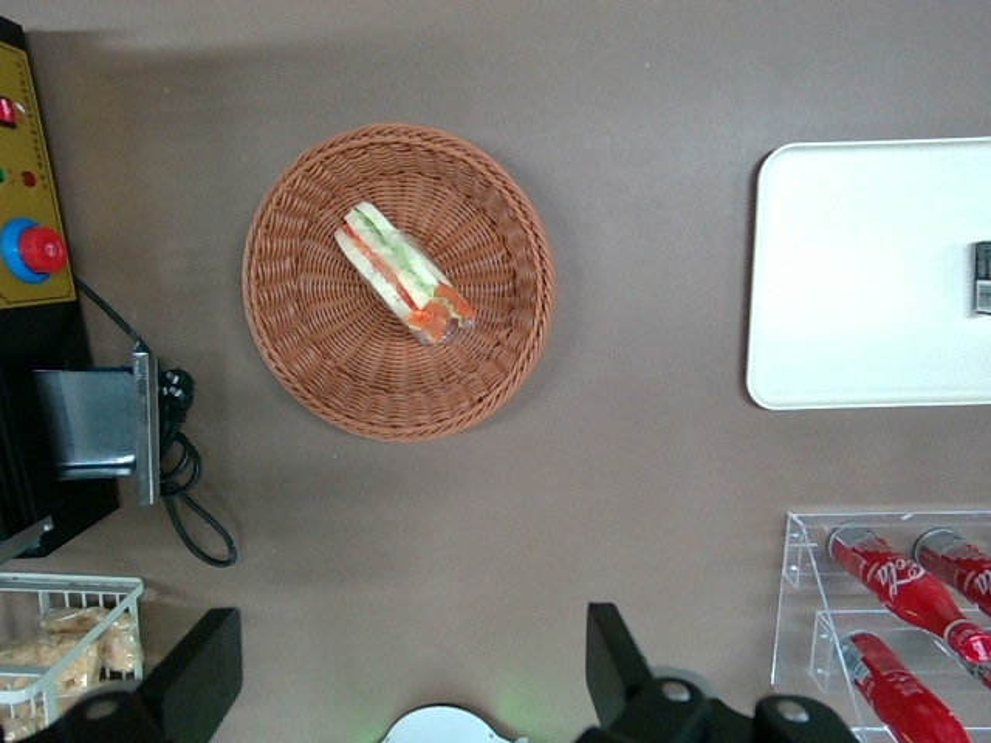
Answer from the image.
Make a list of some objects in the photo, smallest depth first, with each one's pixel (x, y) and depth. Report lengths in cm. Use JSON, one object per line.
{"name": "wrapped sandwich", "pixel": [389, 260], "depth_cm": 50.8}
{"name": "red soda bottle", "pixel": [911, 712], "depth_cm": 52.0}
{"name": "white wire basket", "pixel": [31, 697], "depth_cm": 53.2}
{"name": "red soda bottle", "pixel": [897, 581], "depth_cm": 57.3}
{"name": "brown wicker basket", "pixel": [316, 325], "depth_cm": 60.4}
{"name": "white tray", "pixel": [861, 291], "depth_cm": 60.4}
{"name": "packaged bread", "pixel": [45, 650], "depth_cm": 62.4}
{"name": "red soda bottle", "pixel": [942, 551], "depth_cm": 63.7}
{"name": "clear plastic bin", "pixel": [819, 602], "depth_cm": 67.7}

